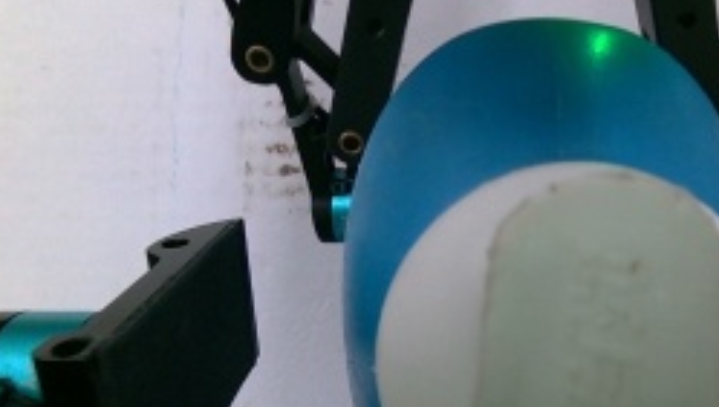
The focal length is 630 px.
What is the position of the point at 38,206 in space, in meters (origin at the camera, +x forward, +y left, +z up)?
(0.358, 0.165, -0.002)

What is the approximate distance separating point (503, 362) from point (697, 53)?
3.90 inches

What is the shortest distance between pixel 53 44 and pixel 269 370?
205 mm

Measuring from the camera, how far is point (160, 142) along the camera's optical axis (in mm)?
347

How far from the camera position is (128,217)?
34.8 cm

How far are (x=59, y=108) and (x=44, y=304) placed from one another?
0.103 meters

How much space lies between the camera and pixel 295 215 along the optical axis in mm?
331

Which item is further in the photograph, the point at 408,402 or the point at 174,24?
the point at 174,24

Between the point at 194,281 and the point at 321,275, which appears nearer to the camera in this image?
the point at 194,281

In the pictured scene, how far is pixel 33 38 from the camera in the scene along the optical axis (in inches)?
14.27

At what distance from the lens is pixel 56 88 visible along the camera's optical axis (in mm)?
359

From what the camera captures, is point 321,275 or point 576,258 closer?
point 576,258

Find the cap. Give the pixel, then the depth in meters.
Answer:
(576, 368), 0.056 meters

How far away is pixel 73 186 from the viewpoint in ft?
1.164

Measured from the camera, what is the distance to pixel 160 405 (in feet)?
0.265

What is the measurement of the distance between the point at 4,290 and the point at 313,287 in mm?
165

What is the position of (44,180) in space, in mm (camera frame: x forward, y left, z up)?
(358, 162, 11)

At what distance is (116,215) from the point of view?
1.147ft
